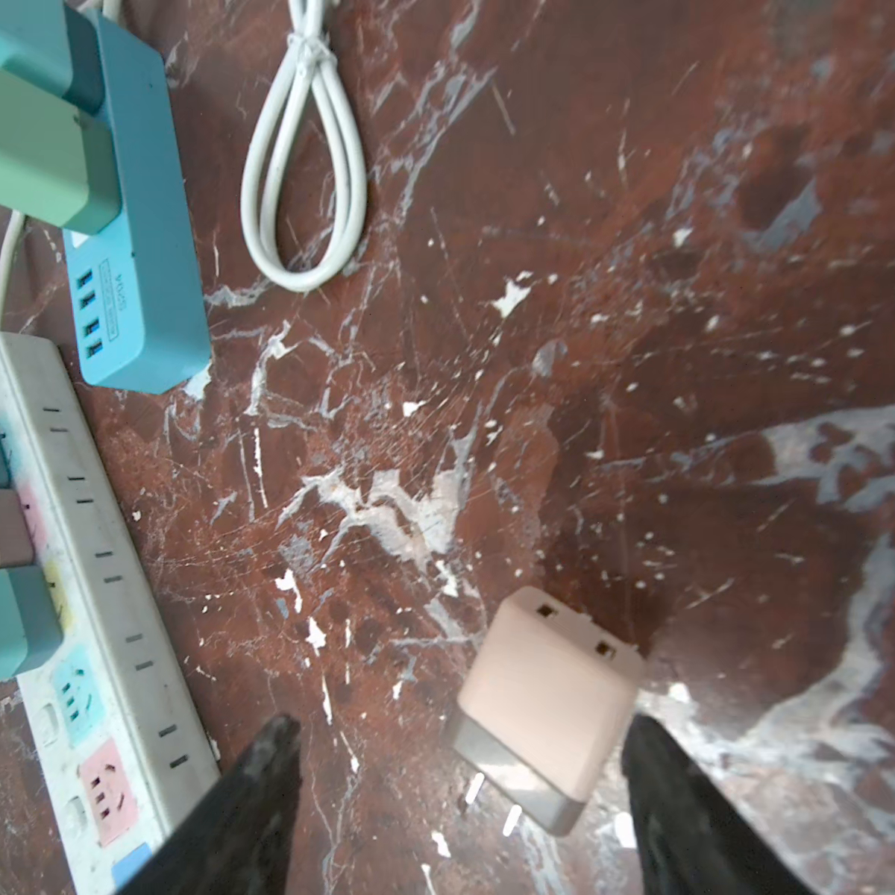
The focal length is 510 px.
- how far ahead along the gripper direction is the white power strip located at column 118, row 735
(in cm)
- about 8.0cm
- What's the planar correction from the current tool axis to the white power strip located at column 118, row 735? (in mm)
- 140mm to the left, then 109mm down
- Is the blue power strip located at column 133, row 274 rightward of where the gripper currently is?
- no
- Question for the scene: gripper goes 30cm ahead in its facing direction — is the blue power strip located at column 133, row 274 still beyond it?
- no
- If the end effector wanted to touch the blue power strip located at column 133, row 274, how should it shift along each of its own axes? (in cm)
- 13.1cm to the left, then 5.4cm up, then 15.9cm forward
